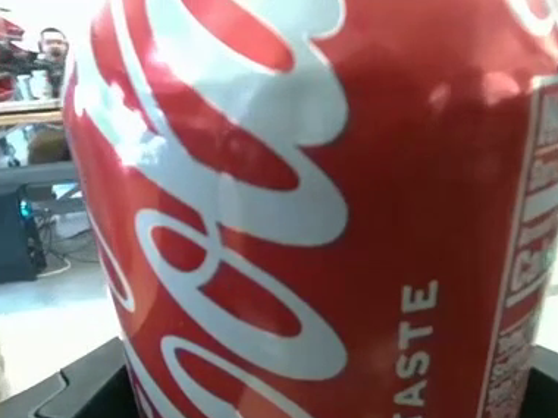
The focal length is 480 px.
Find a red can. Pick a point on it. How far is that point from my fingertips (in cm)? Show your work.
Where the fingertips would meet: at (329, 338), depth ≈ 10.9 cm
Red can: at (317, 242), depth ≈ 4.3 cm
Ahead = object depth - fingertip depth = 4.3 - 10.9 = -6.6 cm
Right of the fingertips ≈ -0.7 cm
Down from the fingertips ≈ -2.0 cm
Straight-line distance = √(ahead² + right² + down²) = √((-6.6)² + (-0.7)² + (-2.0)²) = 6.9 cm
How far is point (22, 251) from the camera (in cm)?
237.3
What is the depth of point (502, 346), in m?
0.055
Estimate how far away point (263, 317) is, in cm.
4.7
